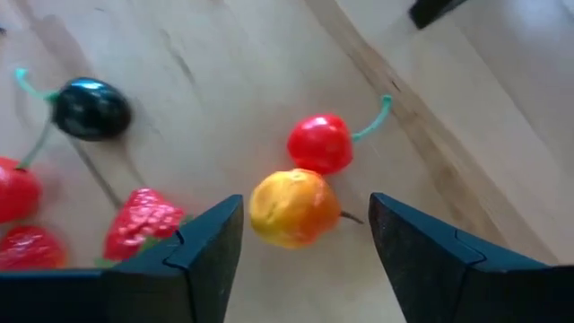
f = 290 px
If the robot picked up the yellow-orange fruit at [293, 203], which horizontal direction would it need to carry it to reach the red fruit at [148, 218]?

left

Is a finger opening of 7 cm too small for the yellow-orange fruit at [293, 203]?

no

